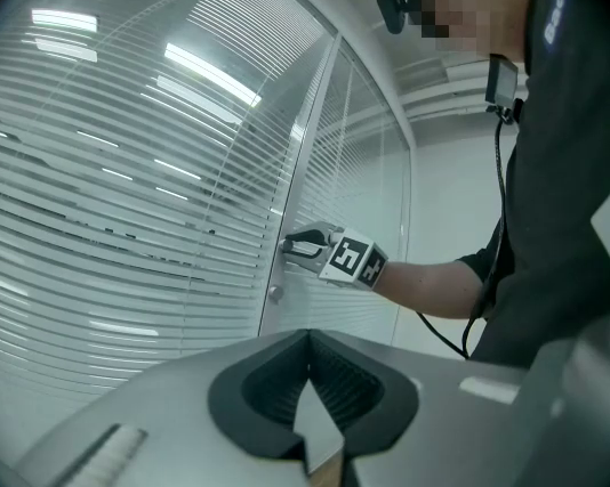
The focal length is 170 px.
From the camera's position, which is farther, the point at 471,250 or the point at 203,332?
the point at 471,250

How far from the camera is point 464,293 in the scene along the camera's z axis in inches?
8.59

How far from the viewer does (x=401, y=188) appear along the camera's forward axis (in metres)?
0.861

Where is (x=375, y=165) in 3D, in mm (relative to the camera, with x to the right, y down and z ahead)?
(295, -333, 666)

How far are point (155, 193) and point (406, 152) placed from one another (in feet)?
4.222

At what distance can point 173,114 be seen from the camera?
23.4 centimetres

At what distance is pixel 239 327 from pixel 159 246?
223mm

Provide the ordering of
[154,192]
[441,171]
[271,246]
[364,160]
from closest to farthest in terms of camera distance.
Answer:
[154,192] → [271,246] → [364,160] → [441,171]

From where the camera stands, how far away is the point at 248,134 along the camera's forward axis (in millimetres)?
345

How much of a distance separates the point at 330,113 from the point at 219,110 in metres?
0.364

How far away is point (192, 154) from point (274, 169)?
0.601ft

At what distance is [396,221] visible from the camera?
31.72 inches

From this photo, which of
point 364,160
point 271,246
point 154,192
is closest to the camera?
point 154,192

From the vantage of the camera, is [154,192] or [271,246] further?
[271,246]

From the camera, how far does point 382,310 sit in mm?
716

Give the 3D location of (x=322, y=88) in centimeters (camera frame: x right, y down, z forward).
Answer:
(5.4, -52.6, 46.8)

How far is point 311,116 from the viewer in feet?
1.470

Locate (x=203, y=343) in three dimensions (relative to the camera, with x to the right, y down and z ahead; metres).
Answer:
(-0.202, 0.197, 0.285)

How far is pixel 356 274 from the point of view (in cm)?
22.6

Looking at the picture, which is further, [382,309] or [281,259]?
[382,309]

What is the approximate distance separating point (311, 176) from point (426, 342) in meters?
1.013

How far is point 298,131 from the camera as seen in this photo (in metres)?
0.425

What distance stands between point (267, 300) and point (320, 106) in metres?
0.586
